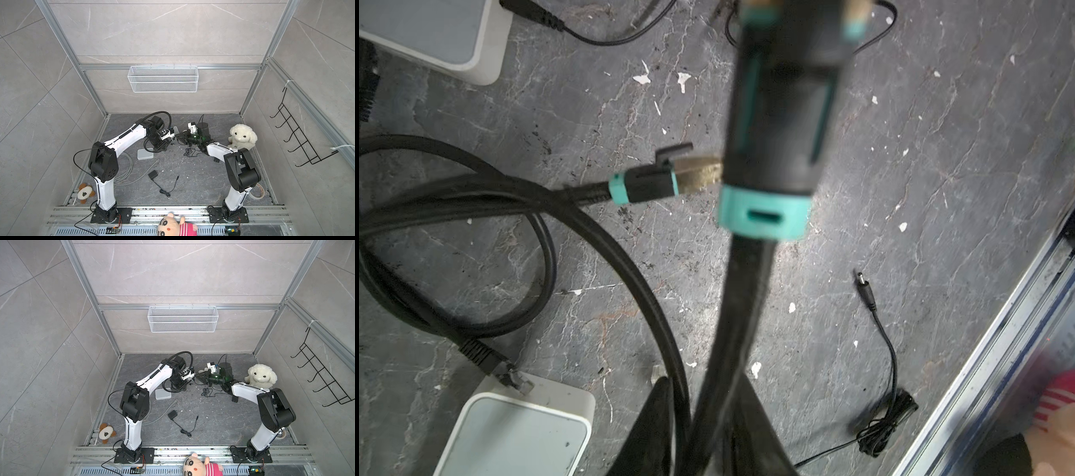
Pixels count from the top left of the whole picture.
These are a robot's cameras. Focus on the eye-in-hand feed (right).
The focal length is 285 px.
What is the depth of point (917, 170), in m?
0.228
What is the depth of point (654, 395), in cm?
8.1
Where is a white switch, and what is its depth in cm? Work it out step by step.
Location: (514, 444)
Edges: (455, 423), (573, 474)
Apparent span = √((573 - 455)² + (474 - 423)²) = 129 px
True span ≈ 7.1 cm
Distance from the camera = focal length · true span / apparent span = 285 · 7.1 / 129 = 15.7 cm
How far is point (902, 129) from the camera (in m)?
0.219
